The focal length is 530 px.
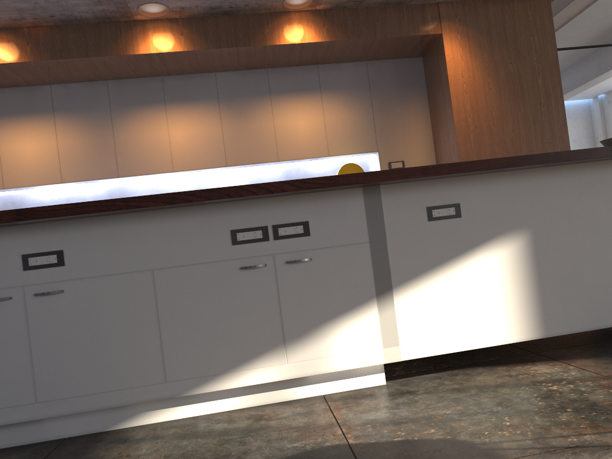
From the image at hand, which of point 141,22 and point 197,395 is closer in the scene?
point 197,395

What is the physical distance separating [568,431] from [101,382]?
1.78 m

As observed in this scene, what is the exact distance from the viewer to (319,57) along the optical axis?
194 inches

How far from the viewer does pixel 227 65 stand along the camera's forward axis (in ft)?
15.8

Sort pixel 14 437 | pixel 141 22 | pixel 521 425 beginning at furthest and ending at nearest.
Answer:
pixel 141 22
pixel 14 437
pixel 521 425

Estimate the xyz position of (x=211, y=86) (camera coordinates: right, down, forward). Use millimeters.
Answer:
(-1092, -1447, 4948)

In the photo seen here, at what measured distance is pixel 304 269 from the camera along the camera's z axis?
2.34 metres

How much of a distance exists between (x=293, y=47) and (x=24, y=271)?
317cm

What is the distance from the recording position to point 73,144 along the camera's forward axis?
4.75 m

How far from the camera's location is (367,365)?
7.78 feet

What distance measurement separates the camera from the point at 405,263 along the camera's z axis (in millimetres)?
2413

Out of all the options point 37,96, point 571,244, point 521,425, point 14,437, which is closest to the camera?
point 521,425

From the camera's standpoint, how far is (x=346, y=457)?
1.64 metres

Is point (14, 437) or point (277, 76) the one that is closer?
point (14, 437)

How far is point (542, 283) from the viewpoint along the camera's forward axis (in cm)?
251

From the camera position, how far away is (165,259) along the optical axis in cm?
226

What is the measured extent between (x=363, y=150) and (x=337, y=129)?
1.02 feet

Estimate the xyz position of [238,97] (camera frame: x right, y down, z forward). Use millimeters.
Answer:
(-846, -1355, 4980)

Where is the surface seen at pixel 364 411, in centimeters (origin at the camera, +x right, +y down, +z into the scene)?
(14, 67, 208)

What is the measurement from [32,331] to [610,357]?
8.25ft

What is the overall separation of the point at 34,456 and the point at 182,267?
0.91 m

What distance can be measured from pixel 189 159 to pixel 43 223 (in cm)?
278

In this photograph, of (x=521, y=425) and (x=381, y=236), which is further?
(x=381, y=236)
